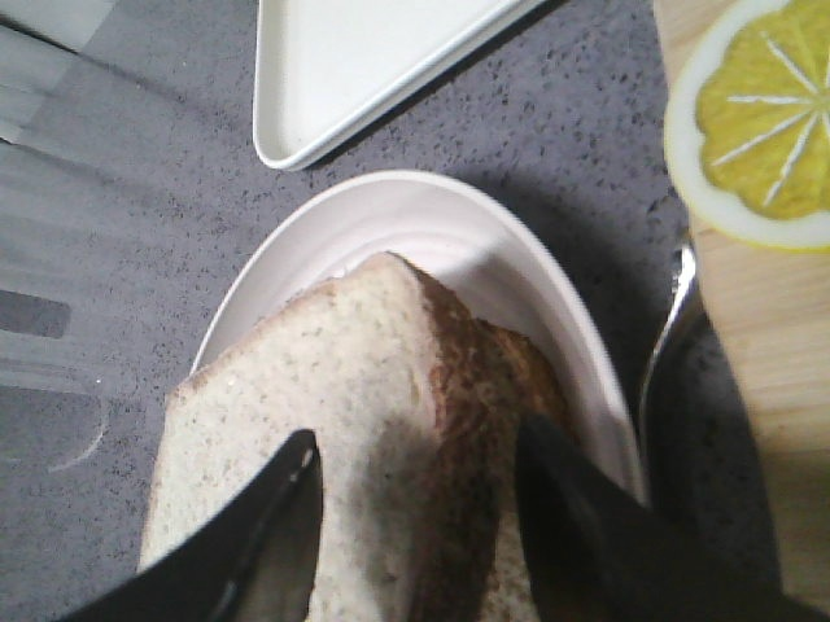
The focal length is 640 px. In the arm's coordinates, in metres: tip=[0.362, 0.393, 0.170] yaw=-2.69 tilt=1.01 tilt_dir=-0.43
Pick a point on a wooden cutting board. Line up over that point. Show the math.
Wooden cutting board: pixel (768, 297)
Going straight down, the gripper lands at: (435, 471)
Gap right in the picture ~ 0.050 m
Gap up in the picture ~ 0.029 m
Picture right, in the arm's axes = (cos(yaw), sin(yaw)) = (cos(-2.69), sin(-2.69)) = (-0.900, -0.436)
Picture up, in the arm's axes = (-sin(yaw), cos(yaw)) = (0.436, -0.900)
Move = gap right * picture right + gap up * picture up = 0.050 * (-0.900, -0.436) + 0.029 * (0.436, -0.900) = (-0.032, -0.048) m
New position = tip + move = (0.362, 0.393) + (-0.032, -0.048) = (0.330, 0.345) m
Distance to move = sqrt((-0.032)**2 + (-0.048)**2) = 0.058 m
Lined up before the move (within 0.02 m)? 0.058 >= 0.02, so no
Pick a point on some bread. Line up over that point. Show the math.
Bread: pixel (413, 391)
Going straight down, the gripper lands at: (435, 471)
Gap right in the picture ~ -0.007 m
Gap up in the picture ~ 0.016 m
Picture right, in the arm's axes = (cos(yaw), sin(yaw)) = (cos(-2.69), sin(-2.69)) = (-0.900, -0.436)
Picture up, in the arm's axes = (-sin(yaw), cos(yaw)) = (0.436, -0.900)
Move = gap right * picture right + gap up * picture up = -0.007 * (-0.900, -0.436) + 0.016 * (0.436, -0.900) = (0.013, -0.011) m
New position = tip + move = (0.362, 0.393) + (0.013, -0.011) = (0.375, 0.382) m
Distance to move = sqrt(0.013**2 + (-0.011)**2) = 0.017 m
Lined up before the move (within 0.02 m)? 0.017 < 0.02, so yes
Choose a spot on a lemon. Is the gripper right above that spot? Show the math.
Lemon: pixel (747, 113)
Going straight down, the gripper lands at: (435, 471)
Gap right in the picture ~ 0.054 m
Gap up in the picture ~ 0.066 m
Picture right, in the arm's axes = (cos(yaw), sin(yaw)) = (cos(-2.69), sin(-2.69)) = (-0.900, -0.436)
Picture up, in the arm's axes = (-sin(yaw), cos(yaw)) = (0.436, -0.900)
Move = gap right * picture right + gap up * picture up = 0.054 * (-0.900, -0.436) + 0.066 * (0.436, -0.900) = (-0.020, -0.083) m
New position = tip + move = (0.362, 0.393) + (-0.020, -0.083) = (0.342, 0.310) m
Distance to move = sqrt((-0.020)**2 + (-0.083)**2) = 0.085 m
Lined up (within 0.02 m)? 0.085 >= 0.02, so no
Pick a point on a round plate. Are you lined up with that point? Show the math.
Round plate: pixel (433, 219)
Going straight down, the gripper lands at: (435, 471)
Gap right in the picture ~ -0.032 m
Gap up in the picture ~ 0.076 m
Picture right, in the arm's axes = (cos(yaw), sin(yaw)) = (cos(-2.69), sin(-2.69)) = (-0.900, -0.436)
Picture up, in the arm's axes = (-sin(yaw), cos(yaw)) = (0.436, -0.900)
Move = gap right * picture right + gap up * picture up = -0.032 * (-0.900, -0.436) + 0.076 * (0.436, -0.900) = (0.062, -0.054) m
New position = tip + move = (0.362, 0.393) + (0.062, -0.054) = (0.424, 0.339) m
Distance to move = sqrt(0.062**2 + (-0.054)**2) = 0.082 m
Lined up (within 0.02 m)? 0.082 >= 0.02, so no
